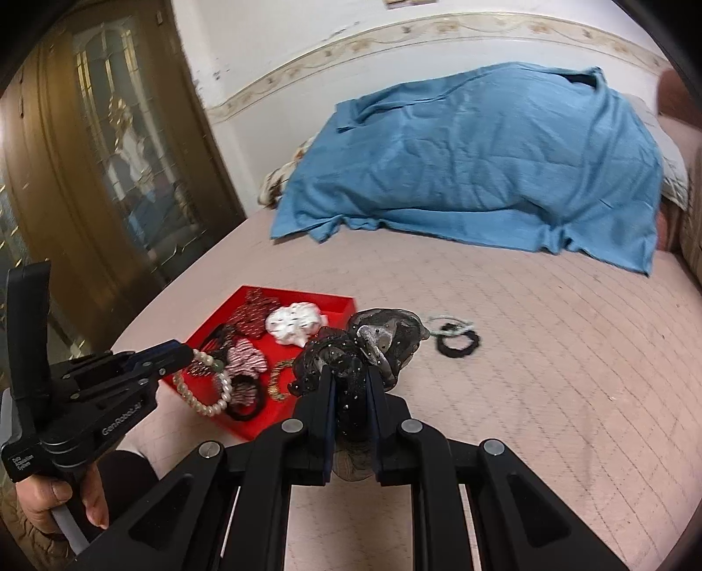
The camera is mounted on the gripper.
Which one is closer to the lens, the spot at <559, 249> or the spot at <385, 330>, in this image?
The spot at <385, 330>.
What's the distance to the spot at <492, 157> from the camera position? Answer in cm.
Roughly 40.6cm.
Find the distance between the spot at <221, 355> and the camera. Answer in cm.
Roughly 34.8cm.
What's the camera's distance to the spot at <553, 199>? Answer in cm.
Roughly 37.3cm.
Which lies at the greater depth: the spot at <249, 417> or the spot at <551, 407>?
The spot at <249, 417>.
